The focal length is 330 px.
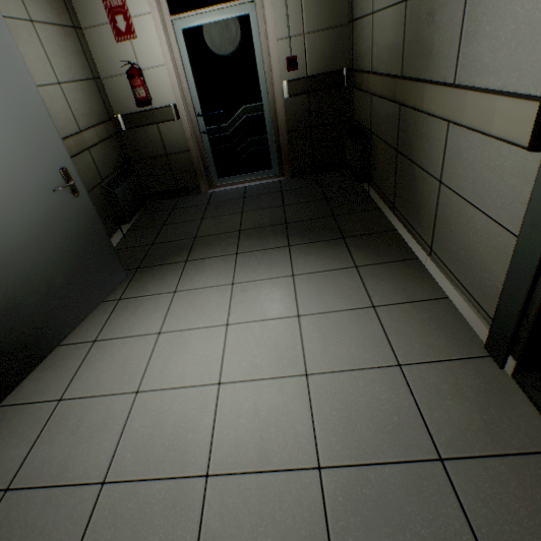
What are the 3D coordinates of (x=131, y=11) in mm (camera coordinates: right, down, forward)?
(-1570, -2899, 3696)

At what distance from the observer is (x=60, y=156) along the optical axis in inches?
91.7

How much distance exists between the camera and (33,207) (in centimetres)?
212

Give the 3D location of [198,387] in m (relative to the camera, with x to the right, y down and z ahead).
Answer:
(-0.42, 0.68, 1.83)

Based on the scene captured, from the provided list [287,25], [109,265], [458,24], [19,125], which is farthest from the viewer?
[287,25]

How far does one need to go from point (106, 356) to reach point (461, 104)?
8.44ft

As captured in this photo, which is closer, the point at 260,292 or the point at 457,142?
the point at 457,142

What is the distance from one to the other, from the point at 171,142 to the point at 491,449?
4.56 meters

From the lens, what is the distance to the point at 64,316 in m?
2.34

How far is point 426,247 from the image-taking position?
2.47m

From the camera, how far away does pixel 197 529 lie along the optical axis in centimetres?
125

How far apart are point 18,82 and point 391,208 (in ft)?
9.91

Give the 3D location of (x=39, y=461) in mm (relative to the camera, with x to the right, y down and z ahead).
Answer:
(-1191, 982, 1583)

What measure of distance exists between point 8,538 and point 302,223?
10.0 ft

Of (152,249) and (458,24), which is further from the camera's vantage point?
(152,249)

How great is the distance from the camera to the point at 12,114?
201 cm

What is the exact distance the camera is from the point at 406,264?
8.33 ft

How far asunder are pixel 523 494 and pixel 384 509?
505mm

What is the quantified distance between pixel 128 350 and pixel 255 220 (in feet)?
6.69

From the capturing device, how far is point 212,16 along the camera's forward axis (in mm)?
3864

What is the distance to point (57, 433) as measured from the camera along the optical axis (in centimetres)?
171

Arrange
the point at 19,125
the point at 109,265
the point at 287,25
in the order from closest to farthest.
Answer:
the point at 19,125, the point at 109,265, the point at 287,25

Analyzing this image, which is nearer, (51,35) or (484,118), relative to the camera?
(484,118)
